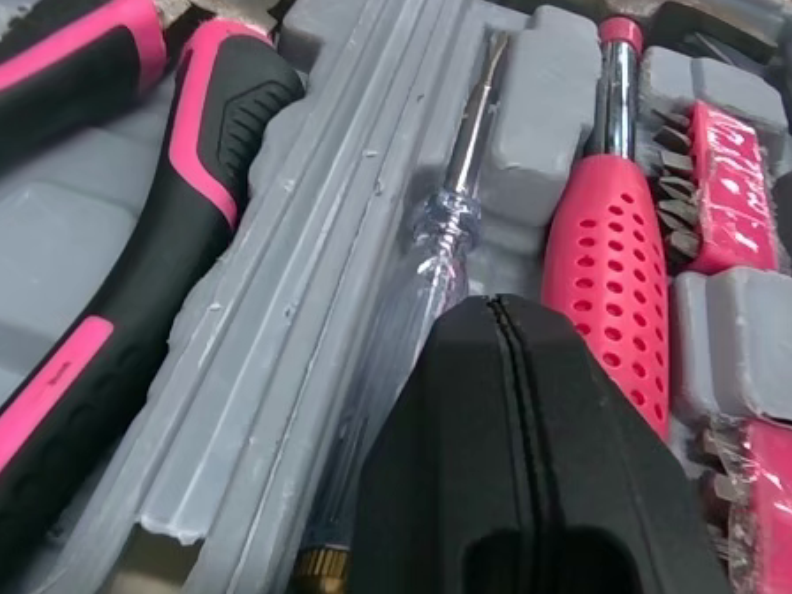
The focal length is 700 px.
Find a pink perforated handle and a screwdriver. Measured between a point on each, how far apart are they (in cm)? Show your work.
Pink perforated handle: pixel (603, 276), depth ≈ 12.3 cm
Screwdriver: pixel (426, 285), depth ≈ 11.5 cm
Difference in the image plane ≈ 3.1 cm
Depth difference = 12.3 - 11.5 = 0.8 cm
Straight-line distance = √(difference in the image plane² + depth difference²) = √(3.1² + 0.8²) = 3.2 cm
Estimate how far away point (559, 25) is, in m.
0.173
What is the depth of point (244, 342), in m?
0.093
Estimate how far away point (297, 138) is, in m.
0.118
